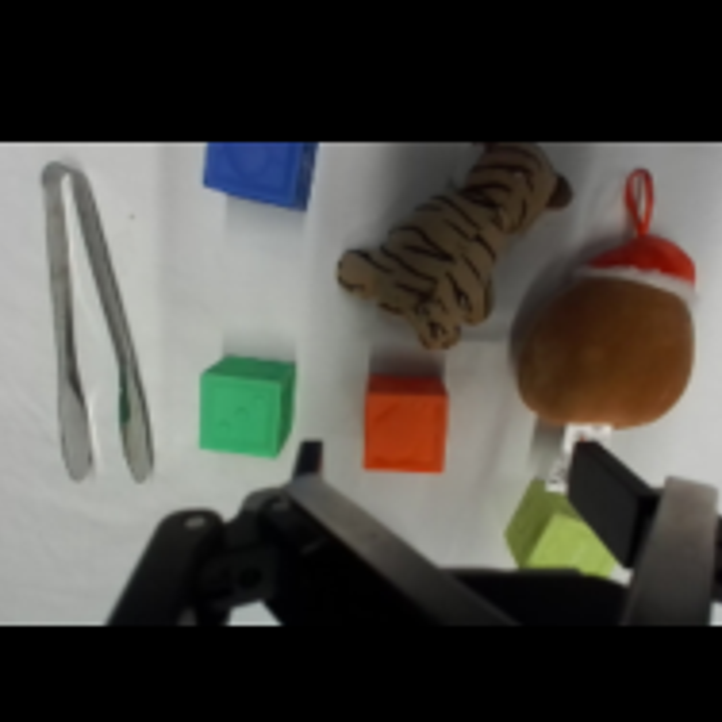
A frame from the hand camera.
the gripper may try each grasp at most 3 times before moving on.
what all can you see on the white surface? there are metal tongs, four colored blocks, a striped plush animal and a round brown plush with a red and white top, with the gripper in front.
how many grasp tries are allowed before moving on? 3 tries
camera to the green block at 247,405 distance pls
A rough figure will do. 12 in.
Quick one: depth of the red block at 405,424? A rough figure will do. 12 in.
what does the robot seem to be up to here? probably picking up or sorting toys and blocks
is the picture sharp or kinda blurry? it's a bit soft and blurry, though the main objects are still easy to make out.
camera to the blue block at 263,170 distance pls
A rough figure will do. 11 in.
